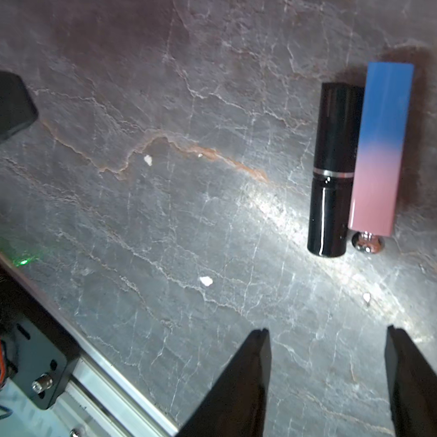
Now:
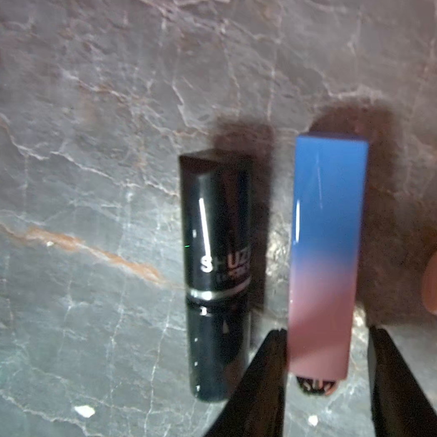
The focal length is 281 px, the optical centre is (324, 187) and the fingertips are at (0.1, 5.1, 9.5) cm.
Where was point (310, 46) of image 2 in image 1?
[376, 14]
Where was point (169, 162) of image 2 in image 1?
[280, 97]
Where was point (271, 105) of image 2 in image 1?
[348, 55]
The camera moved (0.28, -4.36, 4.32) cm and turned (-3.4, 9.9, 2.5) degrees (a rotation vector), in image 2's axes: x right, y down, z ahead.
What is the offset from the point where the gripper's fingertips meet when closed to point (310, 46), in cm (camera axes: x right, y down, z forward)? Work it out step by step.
Match in image 1: (376, 14)
Lens distortion: small, but non-square pixels can throw off triangulation
Depth ~ 8.4 cm
Right of the camera ~ -0.4 cm
Down from the camera ~ -4.0 cm
From the fingertips = (right, down, depth) - fingertips = (-0.4, -4.0, 8.4) - (0.1, 5.1, 9.5) = (-0.5, -9.1, -1.1) cm
Would the fingertips close on that exact spot? no
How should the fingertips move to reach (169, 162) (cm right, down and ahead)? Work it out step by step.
Match in image 1: (280, 97)
Lens distortion: small
Corrected for the turn = (280, 97) rotated by (3.4, -9.9, -2.5) degrees = (222, 77)
Parallax in y = 77 - 162 = -85 px
Pixels from centre = 77 - 187 = -110 px
Depth = (focal length * move down - pixels from centre * move ahead) / parallax = (281 * (-4.36) - (-110) * 4.32) / (-85) = (-1225.16 - (-475.2)) / (-85) = -749.96 / (-85) = 8.8 cm
Right of the camera = (x - centre x) * depth / focal length = (169 - 324) * 8.8 / 281 = -4.9 cm
Down from the camera = (y - centre y) * depth / focal length = (162 - 187) * 8.8 / 281 = -0.8 cm
From the fingertips = (right, down, depth) - fingertips = (-4.9, -0.8, 8.8) - (0.1, 5.1, 9.5) = (-5.0, -5.9, -0.7) cm
Would the fingertips close on that exact spot? no
